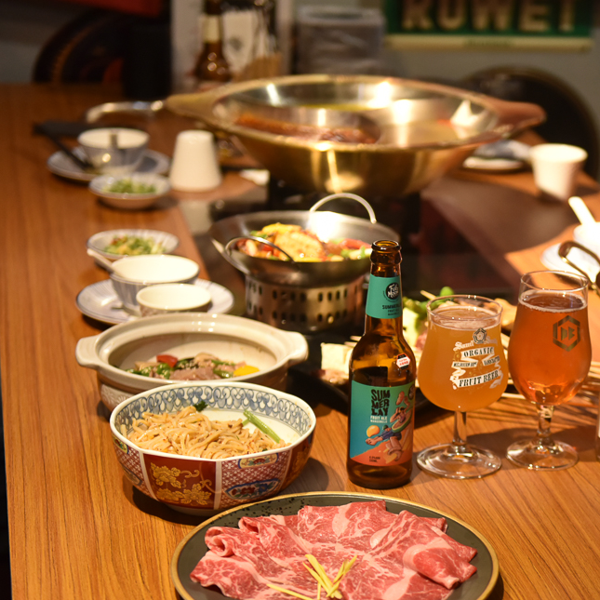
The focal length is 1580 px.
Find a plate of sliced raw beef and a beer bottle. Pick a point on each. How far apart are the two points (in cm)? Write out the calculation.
Plate of sliced raw beef: pixel (348, 559), depth: about 130.8 cm
Beer bottle: pixel (381, 383), depth: about 140.2 cm
Gap across the image: about 14.5 cm
Depth gap = 140.2 - 130.8 = 9.4 cm
Straight-line distance = sqrt(gap across the image^2 + depth gap^2) = sqrt(14.5^2 + 9.4^2) = 17.3 cm
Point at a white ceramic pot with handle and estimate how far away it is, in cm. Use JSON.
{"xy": [187, 344], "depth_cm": 167.0}
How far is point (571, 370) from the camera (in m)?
1.492
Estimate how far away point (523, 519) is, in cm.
143.6
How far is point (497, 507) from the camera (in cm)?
145.3
